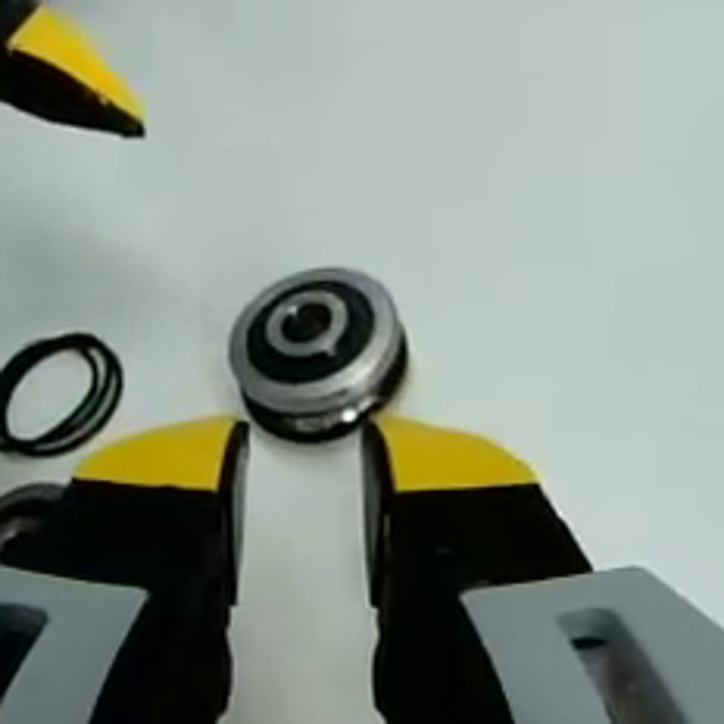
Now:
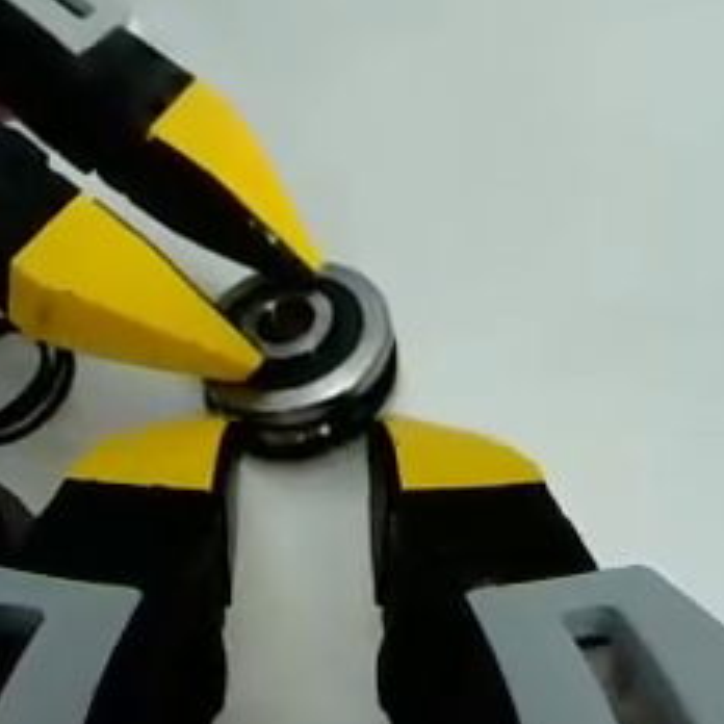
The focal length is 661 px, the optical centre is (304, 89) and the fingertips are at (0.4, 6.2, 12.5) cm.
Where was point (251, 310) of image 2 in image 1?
[275, 314]
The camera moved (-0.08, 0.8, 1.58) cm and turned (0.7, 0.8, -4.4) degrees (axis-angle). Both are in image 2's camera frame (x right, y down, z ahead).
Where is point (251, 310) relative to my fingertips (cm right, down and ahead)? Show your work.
Match in image 1: (275, 314)
Lens distortion: too large to triangulate
Depth ≈ 13.3 cm
Right of the camera ≈ -1.1 cm
Down from the camera ≈ 4.6 cm
Offset = (right, down, depth) − fingertips = (-1.1, 4.6, 13.3) − (0.4, 6.2, 12.5) = (-1.5, -1.6, 0.8) cm
Would closing now pinch that exact spot? maybe
